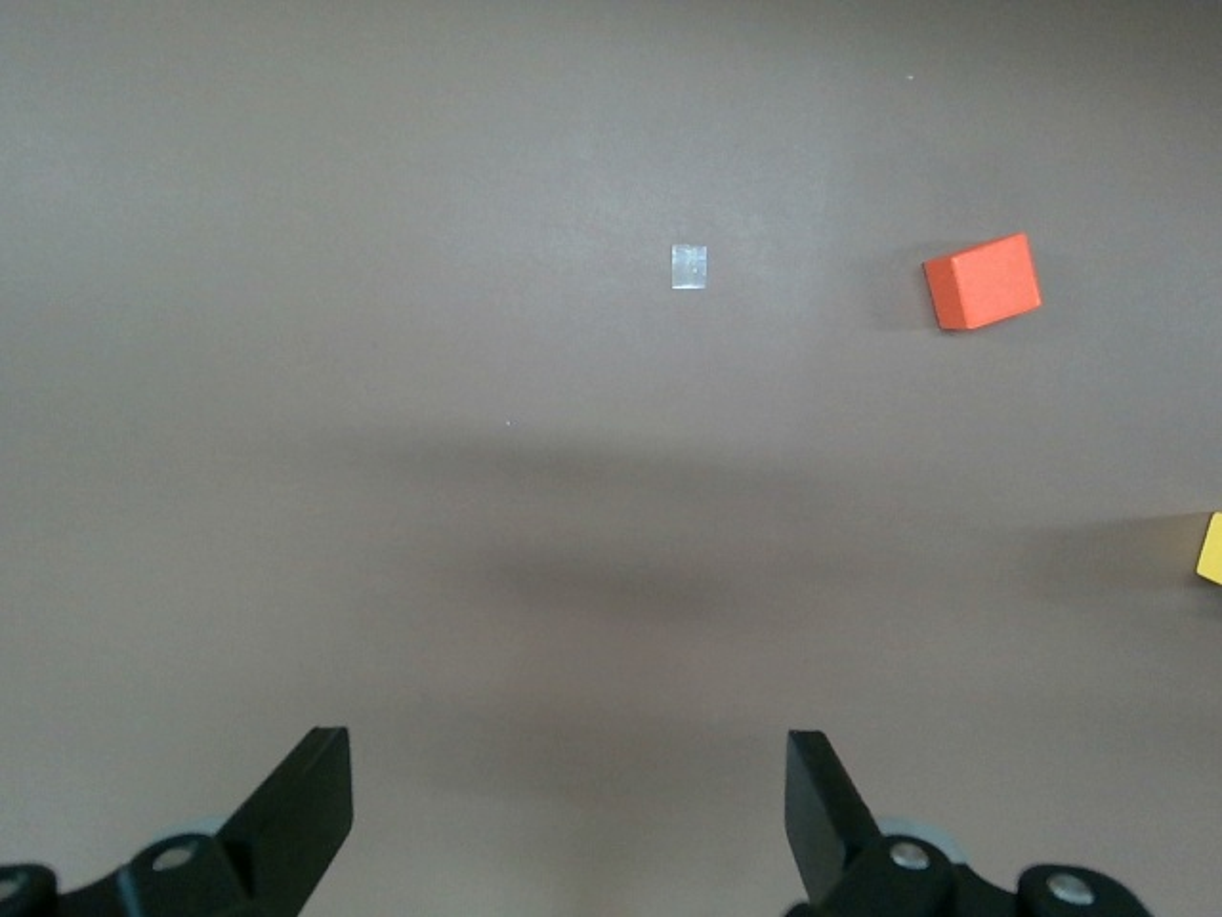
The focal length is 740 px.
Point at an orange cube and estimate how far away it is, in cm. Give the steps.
Position in the image: (982, 285)
Opposite edges: (974, 247), (993, 321)
Apparent size = √((993 − 974)² + (321 − 247)²) = 76 px
Physical size ≈ 5.0 cm
Depth = focal length × physical size ÷ apparent size = 740 × 5.0 ÷ 76 = 48.7 cm
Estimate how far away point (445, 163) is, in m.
0.515
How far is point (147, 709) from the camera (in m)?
0.611
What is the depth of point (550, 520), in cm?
56.7
